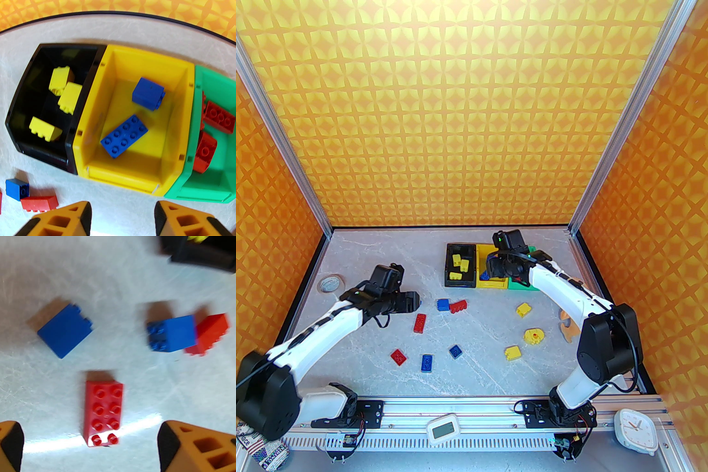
Query: Moving forward 6cm along where it's aimed, does the hand stay short of the blue lego at pixel (64, 330)? Answer yes or no.
Result: Yes
Query: How far do the arm's fingertips sit from the red oblong lego at pixel (103, 412) in centimeters?
Result: ~9.9cm
